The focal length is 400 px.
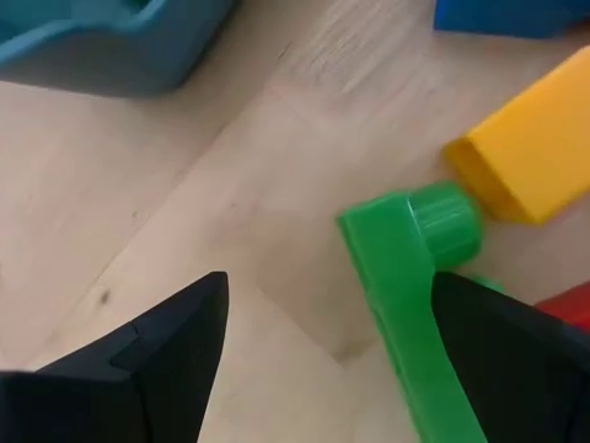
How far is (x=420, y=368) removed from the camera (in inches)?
4.31

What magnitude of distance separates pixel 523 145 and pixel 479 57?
4.6 centimetres

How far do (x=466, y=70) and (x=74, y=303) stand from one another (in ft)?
0.563

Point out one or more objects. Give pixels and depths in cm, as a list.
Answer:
- small green block (405, 266): 10.9 cm

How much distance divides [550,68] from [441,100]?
35 millimetres

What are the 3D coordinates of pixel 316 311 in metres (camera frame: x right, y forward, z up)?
(0.008, 0.146, -0.033)

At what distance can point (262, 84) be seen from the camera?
14.4 centimetres

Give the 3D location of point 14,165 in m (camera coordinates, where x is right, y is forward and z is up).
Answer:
(-0.115, 0.160, 0.023)

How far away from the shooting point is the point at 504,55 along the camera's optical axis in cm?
13.2

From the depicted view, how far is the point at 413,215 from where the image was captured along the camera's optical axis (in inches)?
4.30

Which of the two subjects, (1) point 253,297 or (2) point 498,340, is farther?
(1) point 253,297

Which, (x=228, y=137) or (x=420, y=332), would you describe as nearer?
(x=420, y=332)

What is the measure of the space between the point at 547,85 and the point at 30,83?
0.435ft

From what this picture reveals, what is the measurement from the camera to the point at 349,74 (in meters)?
0.140

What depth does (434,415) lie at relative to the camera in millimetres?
109

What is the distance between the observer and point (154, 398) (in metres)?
0.063

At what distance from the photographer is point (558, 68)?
10.2cm

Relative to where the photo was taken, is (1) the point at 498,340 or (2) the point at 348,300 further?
(2) the point at 348,300
